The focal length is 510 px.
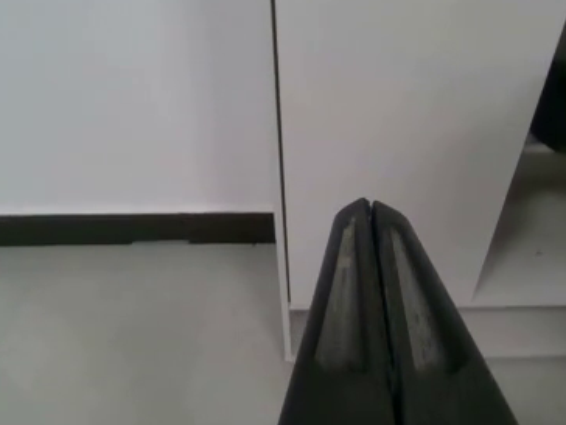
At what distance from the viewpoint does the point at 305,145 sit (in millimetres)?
475

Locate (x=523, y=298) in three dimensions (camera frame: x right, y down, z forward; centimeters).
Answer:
(32.0, 11.4, 64.4)

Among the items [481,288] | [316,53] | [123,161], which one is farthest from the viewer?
[123,161]

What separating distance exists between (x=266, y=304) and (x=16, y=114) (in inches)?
18.12

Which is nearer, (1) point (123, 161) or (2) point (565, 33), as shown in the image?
(2) point (565, 33)

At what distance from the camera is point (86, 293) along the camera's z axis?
2.773ft

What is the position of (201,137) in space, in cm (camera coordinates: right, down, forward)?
(-12.3, -11.2, 79.3)

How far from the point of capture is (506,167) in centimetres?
49.6

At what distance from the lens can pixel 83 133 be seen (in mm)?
789

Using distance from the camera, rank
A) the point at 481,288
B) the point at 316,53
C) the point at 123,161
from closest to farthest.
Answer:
the point at 316,53, the point at 481,288, the point at 123,161

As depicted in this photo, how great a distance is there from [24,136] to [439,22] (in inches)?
25.22

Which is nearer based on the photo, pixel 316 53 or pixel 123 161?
pixel 316 53

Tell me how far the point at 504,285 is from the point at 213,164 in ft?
1.554

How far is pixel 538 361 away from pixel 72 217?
78.8 cm

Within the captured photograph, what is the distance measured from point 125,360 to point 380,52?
22.41 inches

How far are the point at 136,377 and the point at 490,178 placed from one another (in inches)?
21.52

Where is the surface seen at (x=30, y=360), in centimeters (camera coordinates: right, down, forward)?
(-36.5, 21.5, 75.4)

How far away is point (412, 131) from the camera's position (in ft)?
1.537

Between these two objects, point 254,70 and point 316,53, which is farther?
point 254,70

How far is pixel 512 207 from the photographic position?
77.8cm

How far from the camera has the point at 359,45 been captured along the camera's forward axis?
1.364ft

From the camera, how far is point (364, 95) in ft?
1.457

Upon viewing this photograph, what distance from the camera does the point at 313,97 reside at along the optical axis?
44.4 centimetres
